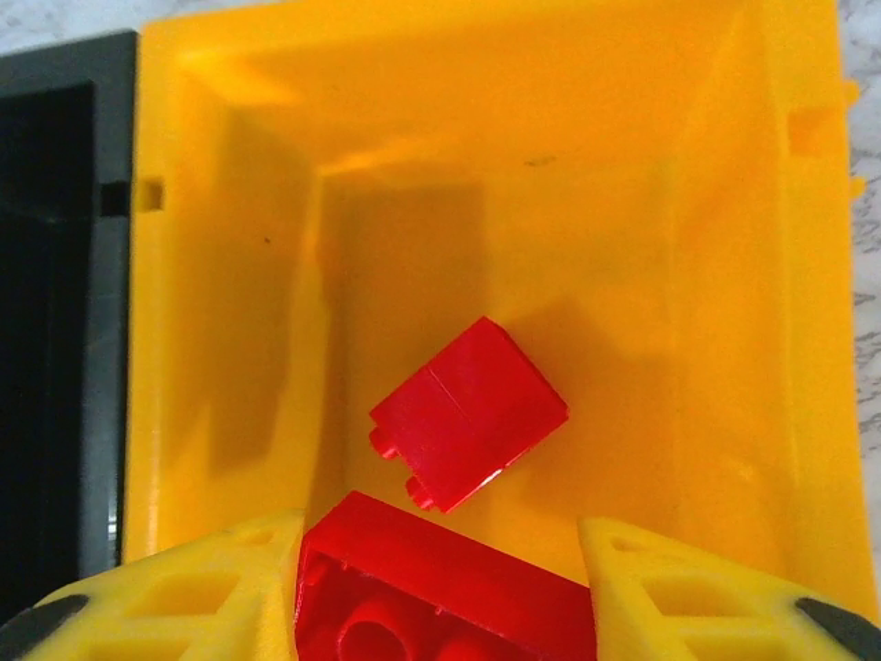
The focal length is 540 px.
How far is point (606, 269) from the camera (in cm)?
15.4
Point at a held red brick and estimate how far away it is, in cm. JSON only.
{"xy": [441, 594], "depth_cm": 9.0}
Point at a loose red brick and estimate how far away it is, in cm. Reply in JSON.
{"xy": [468, 415], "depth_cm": 13.0}
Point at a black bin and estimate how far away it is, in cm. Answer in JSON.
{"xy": [55, 305], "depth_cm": 19.8}
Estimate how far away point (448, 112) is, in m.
0.125
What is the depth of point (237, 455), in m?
0.118
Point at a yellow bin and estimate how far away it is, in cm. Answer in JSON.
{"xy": [222, 276], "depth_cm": 11.5}
